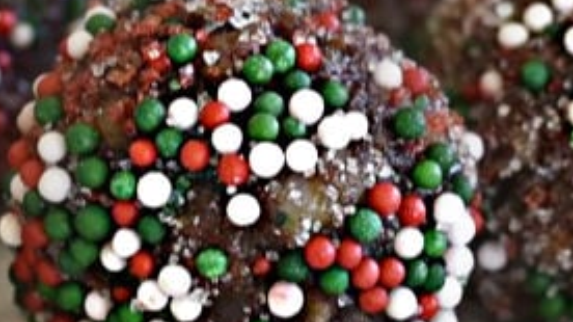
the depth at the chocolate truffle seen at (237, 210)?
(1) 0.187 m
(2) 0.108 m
1
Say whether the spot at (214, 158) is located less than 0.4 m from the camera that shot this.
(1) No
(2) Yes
2
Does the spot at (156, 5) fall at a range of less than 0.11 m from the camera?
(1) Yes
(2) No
2
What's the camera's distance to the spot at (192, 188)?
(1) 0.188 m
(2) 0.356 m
1
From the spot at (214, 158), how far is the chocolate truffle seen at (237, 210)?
0.003 m
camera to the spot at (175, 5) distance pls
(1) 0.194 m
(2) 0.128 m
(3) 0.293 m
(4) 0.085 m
1
